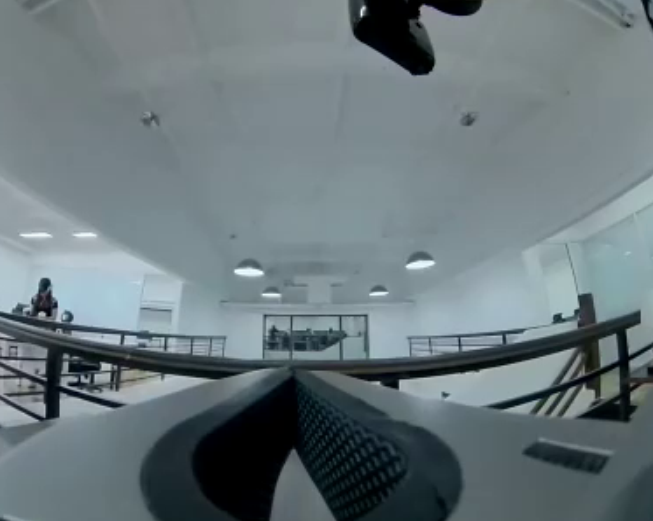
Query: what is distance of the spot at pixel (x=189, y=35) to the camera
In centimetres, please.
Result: 171.9
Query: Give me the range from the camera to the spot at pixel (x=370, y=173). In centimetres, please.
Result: 407.7
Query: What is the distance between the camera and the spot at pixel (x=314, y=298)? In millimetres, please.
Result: 6677
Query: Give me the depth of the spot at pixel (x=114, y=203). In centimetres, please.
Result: 271.7
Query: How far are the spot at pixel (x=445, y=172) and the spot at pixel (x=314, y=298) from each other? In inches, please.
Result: 165.4
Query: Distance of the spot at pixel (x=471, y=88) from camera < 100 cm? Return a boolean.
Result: False
